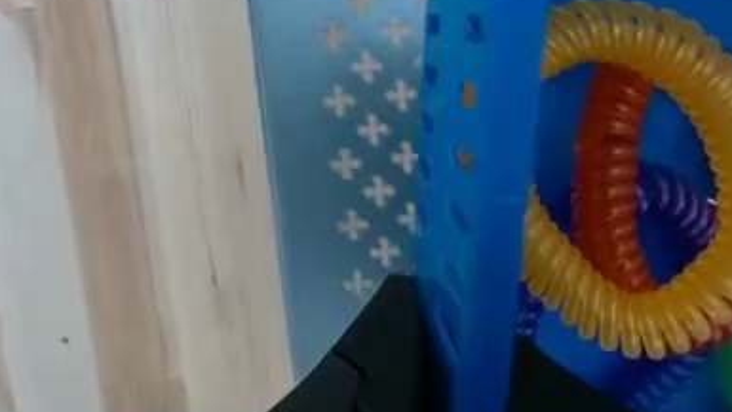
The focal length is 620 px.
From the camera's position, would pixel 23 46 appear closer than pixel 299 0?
No

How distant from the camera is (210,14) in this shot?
29.5cm

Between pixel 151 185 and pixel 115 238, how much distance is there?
0.033 meters

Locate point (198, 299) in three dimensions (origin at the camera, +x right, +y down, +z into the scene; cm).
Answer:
(-8.6, 4.8, 31.7)

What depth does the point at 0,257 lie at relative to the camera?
30.4 cm

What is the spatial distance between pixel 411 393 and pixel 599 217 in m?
0.079

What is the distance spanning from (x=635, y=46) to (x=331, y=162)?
0.075 m

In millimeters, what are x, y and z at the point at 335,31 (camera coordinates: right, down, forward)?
(-8, -44, 154)

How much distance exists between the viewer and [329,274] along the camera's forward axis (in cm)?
16.4

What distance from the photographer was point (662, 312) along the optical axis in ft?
0.389

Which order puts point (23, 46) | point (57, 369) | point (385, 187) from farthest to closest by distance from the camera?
point (57, 369), point (23, 46), point (385, 187)

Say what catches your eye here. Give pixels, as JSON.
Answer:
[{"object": "blue perforated plastic basket", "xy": [662, 97]}]

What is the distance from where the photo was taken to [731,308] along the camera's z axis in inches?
4.61

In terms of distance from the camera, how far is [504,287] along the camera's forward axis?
0.063 m

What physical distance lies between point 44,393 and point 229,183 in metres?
0.146

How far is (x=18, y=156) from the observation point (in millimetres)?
297

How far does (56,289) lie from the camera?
0.309 m

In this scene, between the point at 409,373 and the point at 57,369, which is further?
the point at 57,369
